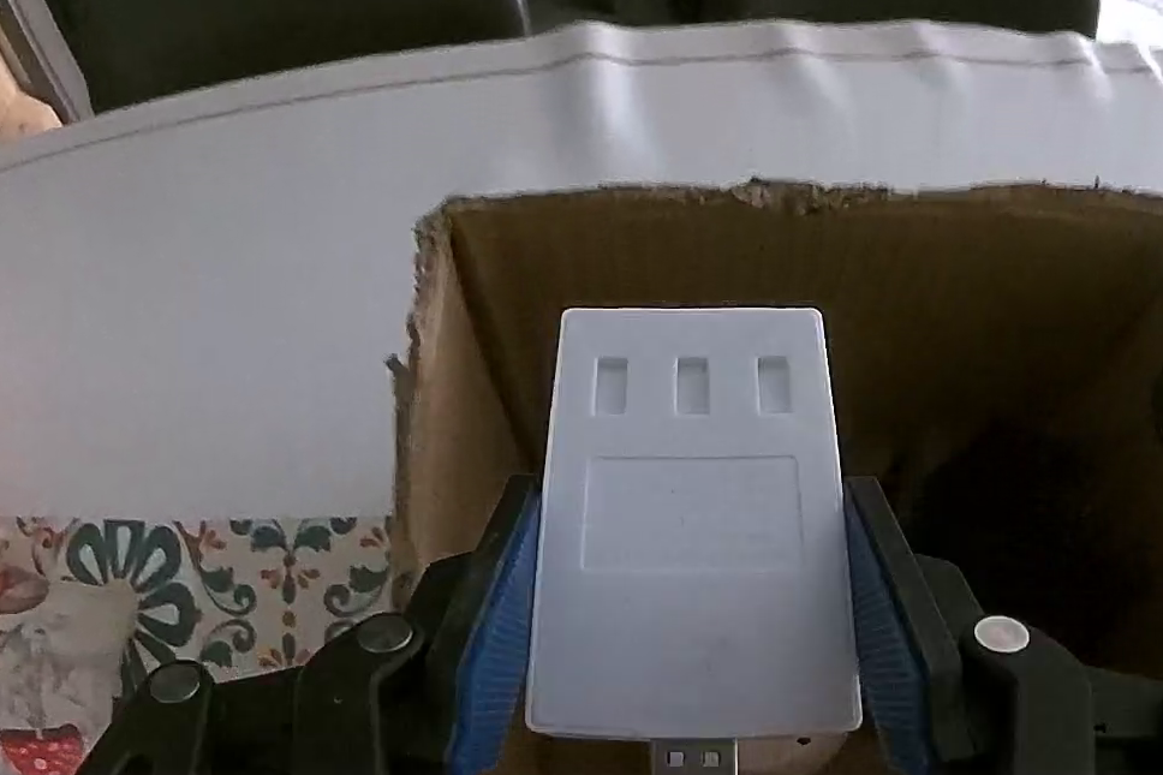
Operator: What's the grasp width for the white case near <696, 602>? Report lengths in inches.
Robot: approx. 1.8 inches
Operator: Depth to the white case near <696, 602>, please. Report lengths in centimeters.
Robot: approx. 10.0 centimeters
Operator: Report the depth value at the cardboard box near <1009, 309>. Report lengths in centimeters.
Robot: approx. 21.7 centimeters
